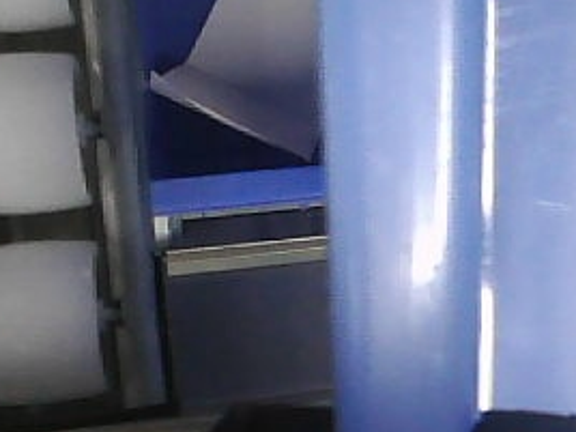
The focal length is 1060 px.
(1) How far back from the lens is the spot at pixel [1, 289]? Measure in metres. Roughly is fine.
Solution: 0.22 m.
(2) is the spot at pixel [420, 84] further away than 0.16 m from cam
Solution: No.
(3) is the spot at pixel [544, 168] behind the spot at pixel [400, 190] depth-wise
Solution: Yes.
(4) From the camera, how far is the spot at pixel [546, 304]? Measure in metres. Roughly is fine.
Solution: 0.15 m.
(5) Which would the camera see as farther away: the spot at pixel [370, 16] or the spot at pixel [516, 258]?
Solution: The spot at pixel [516, 258].
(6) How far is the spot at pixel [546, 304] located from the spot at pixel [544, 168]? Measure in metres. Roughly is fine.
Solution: 0.02 m.
